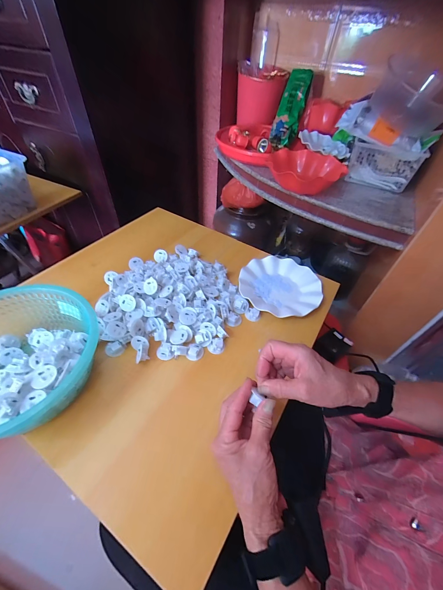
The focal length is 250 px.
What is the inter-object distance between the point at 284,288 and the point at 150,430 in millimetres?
398

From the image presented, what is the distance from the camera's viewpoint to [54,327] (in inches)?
18.33

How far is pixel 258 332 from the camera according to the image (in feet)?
1.633

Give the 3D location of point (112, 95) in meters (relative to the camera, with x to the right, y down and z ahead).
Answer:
(-0.405, -0.739, 0.914)

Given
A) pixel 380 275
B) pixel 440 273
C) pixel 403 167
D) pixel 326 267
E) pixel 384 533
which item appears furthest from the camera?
pixel 326 267

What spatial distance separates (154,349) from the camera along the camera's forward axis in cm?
44.3

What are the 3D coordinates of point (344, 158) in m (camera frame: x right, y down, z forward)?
(0.407, -0.452, 0.817)

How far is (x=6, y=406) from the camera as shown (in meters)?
0.304

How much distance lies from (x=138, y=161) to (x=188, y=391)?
3.740ft

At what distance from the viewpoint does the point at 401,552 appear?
0.244 metres

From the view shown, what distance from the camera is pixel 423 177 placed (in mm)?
763

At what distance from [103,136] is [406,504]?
137.5 centimetres

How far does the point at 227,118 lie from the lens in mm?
1089

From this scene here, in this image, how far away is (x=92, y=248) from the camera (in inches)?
24.42

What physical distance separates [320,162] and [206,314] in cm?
66.5

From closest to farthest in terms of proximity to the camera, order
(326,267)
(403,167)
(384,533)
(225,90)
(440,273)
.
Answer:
(384,533), (440,273), (403,167), (225,90), (326,267)

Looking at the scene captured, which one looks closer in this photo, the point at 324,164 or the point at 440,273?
the point at 440,273

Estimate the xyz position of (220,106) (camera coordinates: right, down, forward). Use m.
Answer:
(-0.002, -0.794, 1.036)

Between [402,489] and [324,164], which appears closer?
[402,489]

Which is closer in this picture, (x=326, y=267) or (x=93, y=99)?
(x=93, y=99)

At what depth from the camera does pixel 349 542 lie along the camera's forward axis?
0.988ft

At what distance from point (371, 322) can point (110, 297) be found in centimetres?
79.3

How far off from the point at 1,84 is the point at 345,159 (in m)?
1.080
